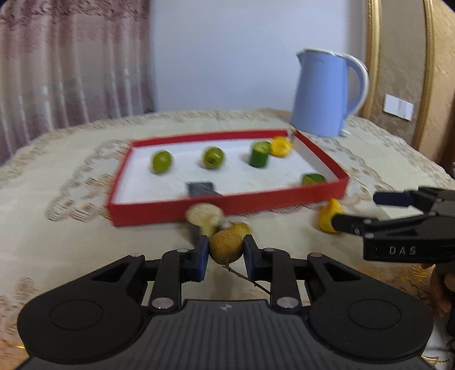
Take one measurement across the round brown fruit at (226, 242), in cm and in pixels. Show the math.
True size ≈ 2.2 cm
Edge pixels: (226, 229), (226, 265)
Apparent size = 265 - 229 = 36 px
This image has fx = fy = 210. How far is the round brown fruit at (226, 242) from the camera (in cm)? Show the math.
Distance from the camera = focal length × true size / apparent size = 210 × 2.2 / 36 = 12.8 cm
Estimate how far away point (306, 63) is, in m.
0.447
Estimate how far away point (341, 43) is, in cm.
75.9
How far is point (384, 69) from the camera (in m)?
0.656
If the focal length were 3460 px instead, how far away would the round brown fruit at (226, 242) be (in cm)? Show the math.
Distance from the camera = focal length × true size / apparent size = 3460 × 2.2 / 36 = 211.4 cm
